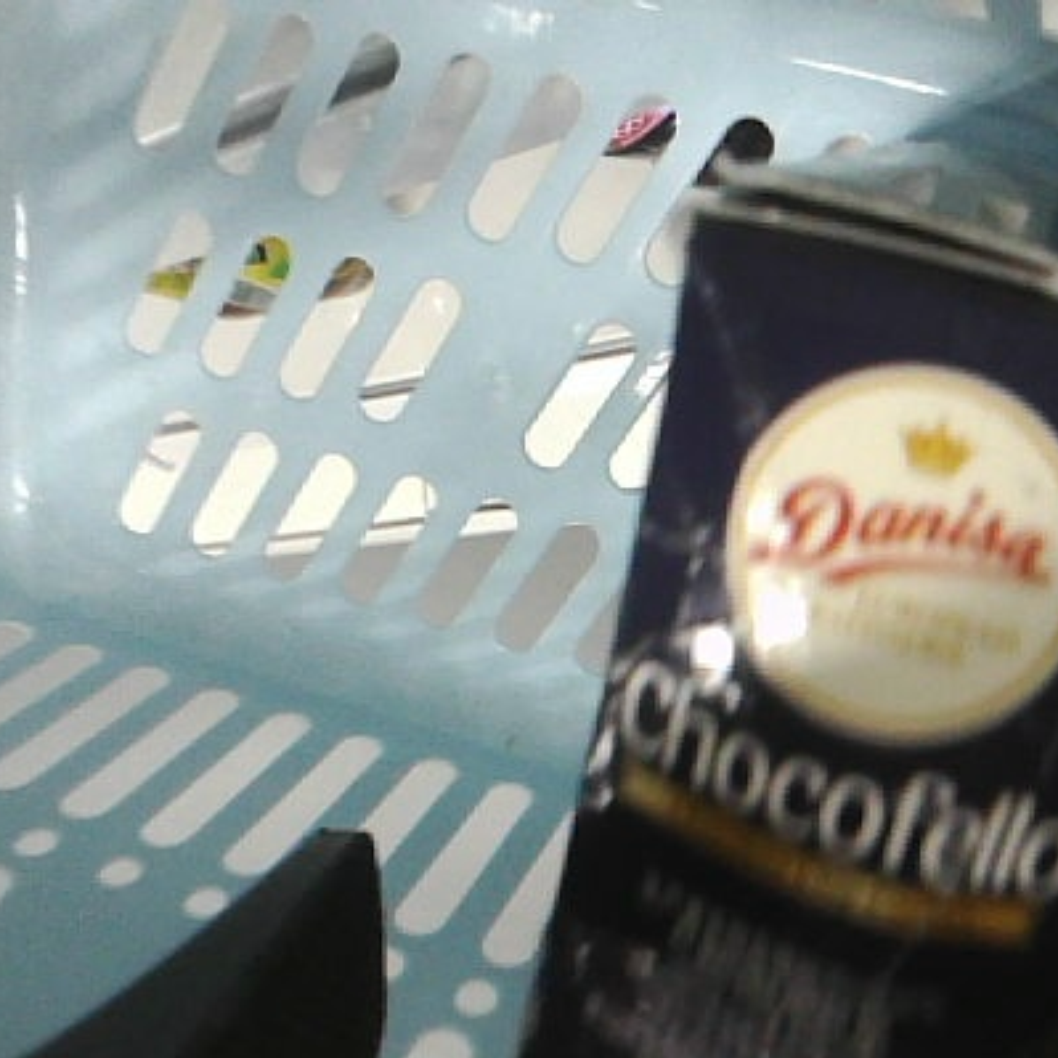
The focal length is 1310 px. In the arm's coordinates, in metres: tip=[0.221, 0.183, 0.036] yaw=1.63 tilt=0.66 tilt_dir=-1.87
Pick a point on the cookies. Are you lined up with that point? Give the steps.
Cookies: at (905, 770)
Going straight down, the gripper lands at: (707, 918)
Gap right in the image ≈ 0.027 m
Gap up in the image ≈ 0.023 m
Image right, in the arm's axes = (cos(yaw), sin(yaw)) = (cos(1.63), sin(1.63)) = (-0.059, 0.998)
Image up, in the arm's axes = (-sin(yaw), cos(yaw)) = (-0.998, -0.059)
Move = gap right * image right + gap up * image up = 0.027 * (-0.059, 0.998) + 0.023 * (-0.998, -0.059) = (-0.025, 0.026) m
Goal = tip + move = (0.221, 0.183) + (-0.025, 0.026) = (0.196, 0.209) m
Distance to move = sqrt((-0.025)^2 + 0.026^2) = 0.036 m
Lined up (within 0.02 m)? 0.036 >= 0.02, so no
